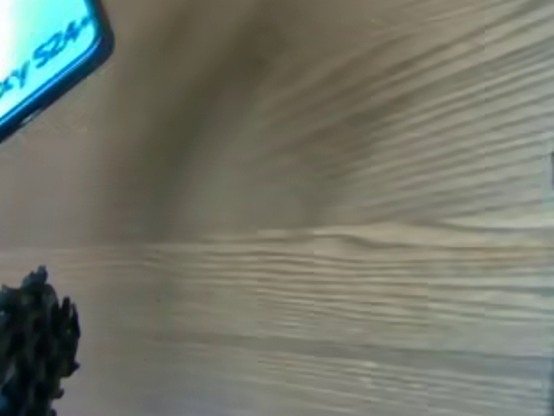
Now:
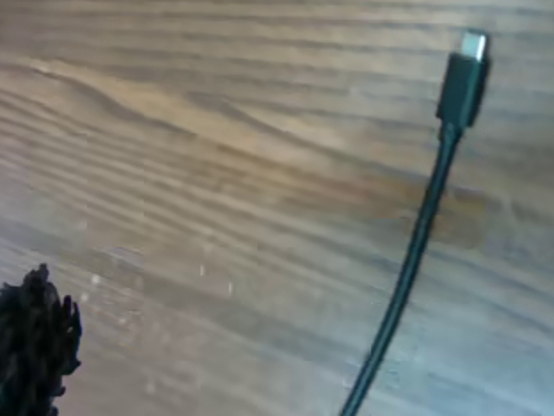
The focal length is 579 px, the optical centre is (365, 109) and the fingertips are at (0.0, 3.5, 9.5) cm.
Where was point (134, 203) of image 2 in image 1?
[387, 302]
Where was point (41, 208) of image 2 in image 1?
[326, 325]
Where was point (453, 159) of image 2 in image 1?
out of view
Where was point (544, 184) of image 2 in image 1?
out of view
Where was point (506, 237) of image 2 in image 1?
out of view
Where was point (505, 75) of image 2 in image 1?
out of view
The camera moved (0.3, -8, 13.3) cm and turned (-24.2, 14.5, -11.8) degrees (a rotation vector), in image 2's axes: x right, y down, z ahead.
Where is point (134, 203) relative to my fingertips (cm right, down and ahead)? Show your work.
Match in image 1: (387, 302)
Lens distortion: small
With the camera's turn undone = (387, 302) rotated by (24.2, -14.5, 11.8) degrees = (225, 38)
Disparity in y = 38 - 203 = -165 px
Pixels from centre = 38 - 109 = -71 px
Depth = (focal length * move down - pixels from centre * move ahead) / disparity = (579 * (-8) - (-71) * 13.3) / (-165) = (-4632 - (-944.3)) / (-165) = -3687.7 / (-165) = 22.3 cm
Right of the camera = (x - centre x) * depth / focal length = (134 - 365) * 22.3 / 579 = -8.9 cm
Down from the camera = (y - centre y) * depth / focal length = (203 - 109) * 22.3 / 579 = 3.6 cm
Offset = (right, down, depth) - fingertips = (-8.9, 3.6, 22.3) - (0.0, 3.5, 9.5) = (-8.9, 0.1, 12.8) cm
Is that point where the fingertips would close? no
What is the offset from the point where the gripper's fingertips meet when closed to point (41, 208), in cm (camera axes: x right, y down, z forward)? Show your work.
Match in image 1: (326, 325)
Lens distortion: small
With the camera's turn undone = (326, 325) rotated by (24.2, -14.5, 11.8) degrees = (160, 48)
Disparity in y = 48 - 208 = -160 px
Pixels from centre = 48 - 109 = -61 px
Depth = (focal length * move down - pixels from centre * move ahead) / disparity = (579 * (-8) - (-61) * 13.3) / (-160) = (-4632 - (-811.3)) / (-160) = -3820.7 / (-160) = 23.9 cm
Right of the camera ≈ -13.5 cm
Down from the camera ≈ 4.2 cm
Offset = (right, down, depth) - fingertips = (-13.5, 4.2, 23.9) - (0.0, 3.5, 9.5) = (-13.5, 0.7, 14.4) cm
Is that point where the fingertips would close? no
